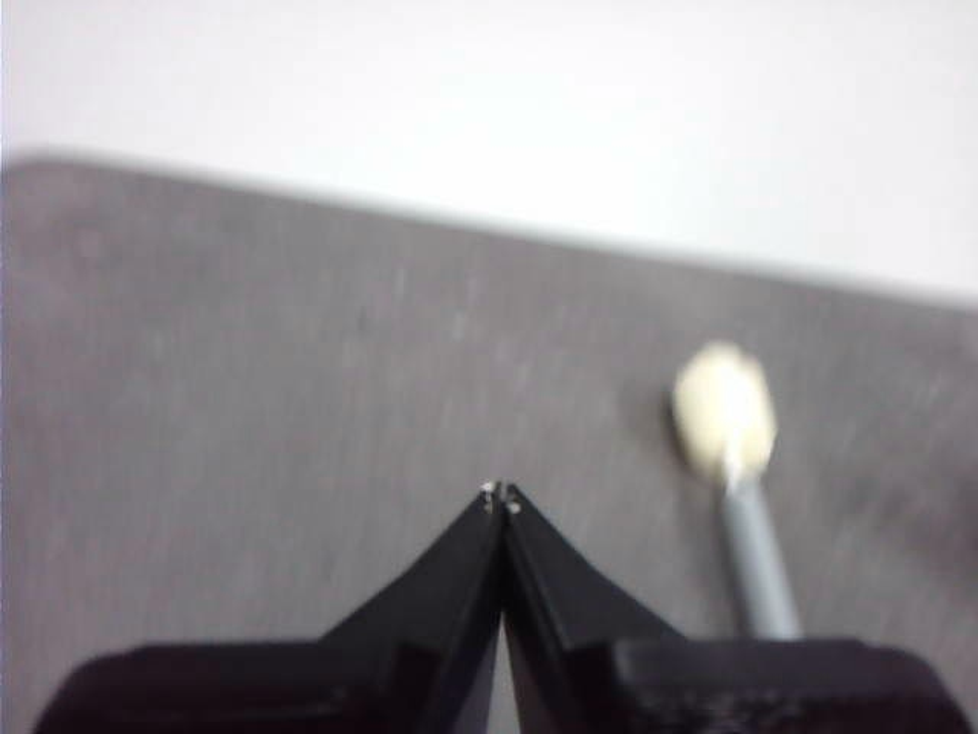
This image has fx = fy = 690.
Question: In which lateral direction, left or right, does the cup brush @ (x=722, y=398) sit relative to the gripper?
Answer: Right.

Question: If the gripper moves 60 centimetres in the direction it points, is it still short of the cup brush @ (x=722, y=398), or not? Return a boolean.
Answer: False

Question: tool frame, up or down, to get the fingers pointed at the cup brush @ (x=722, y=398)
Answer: Down.

